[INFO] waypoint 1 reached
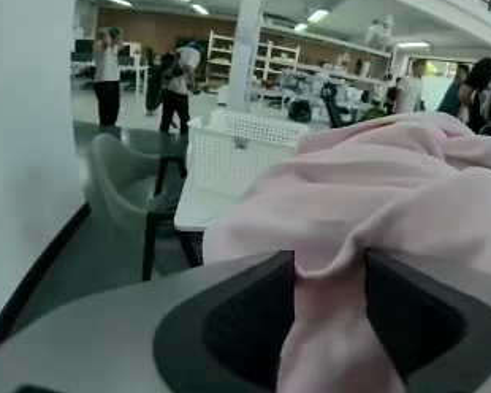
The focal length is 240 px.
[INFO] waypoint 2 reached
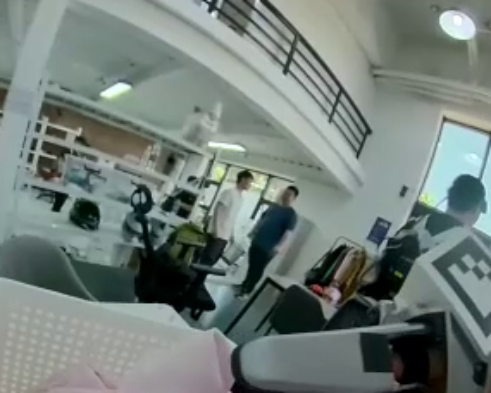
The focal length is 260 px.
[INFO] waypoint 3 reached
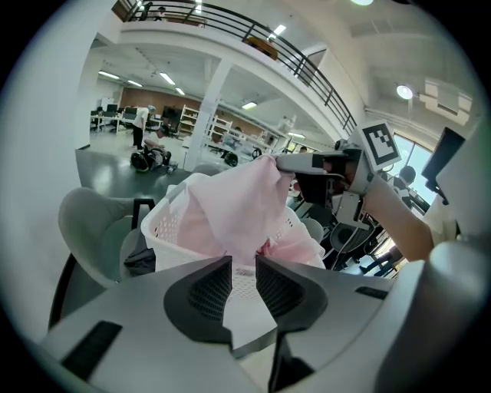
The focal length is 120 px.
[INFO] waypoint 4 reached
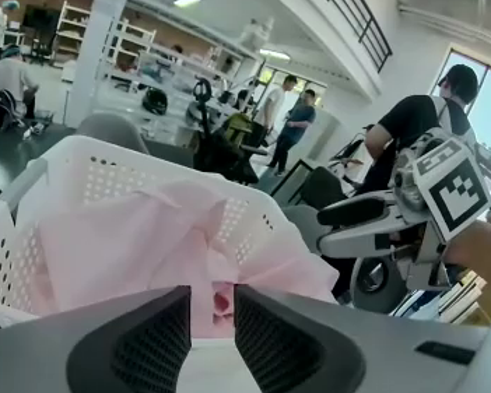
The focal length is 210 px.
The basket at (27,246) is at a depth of 15 cm.
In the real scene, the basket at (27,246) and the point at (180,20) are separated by 292 cm, point to point.
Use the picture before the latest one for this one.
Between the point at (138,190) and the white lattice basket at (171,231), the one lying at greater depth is the point at (138,190).
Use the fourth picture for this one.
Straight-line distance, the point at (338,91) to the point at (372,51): 132 cm.
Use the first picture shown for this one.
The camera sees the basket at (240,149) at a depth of 73 cm.
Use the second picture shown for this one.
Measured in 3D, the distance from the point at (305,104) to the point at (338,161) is 134 cm.
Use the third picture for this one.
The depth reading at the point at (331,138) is 297 cm.
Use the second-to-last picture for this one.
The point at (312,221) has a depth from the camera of 91 cm.
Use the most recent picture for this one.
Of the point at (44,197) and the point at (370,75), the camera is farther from the point at (370,75).
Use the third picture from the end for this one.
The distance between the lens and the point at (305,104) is 397 cm.
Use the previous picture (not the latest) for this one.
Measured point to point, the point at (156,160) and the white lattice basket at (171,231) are 229 cm apart.
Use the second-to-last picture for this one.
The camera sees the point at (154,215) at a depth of 16 cm.
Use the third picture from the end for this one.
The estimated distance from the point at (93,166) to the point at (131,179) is 44 cm.
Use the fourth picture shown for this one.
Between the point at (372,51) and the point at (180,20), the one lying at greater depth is the point at (372,51).
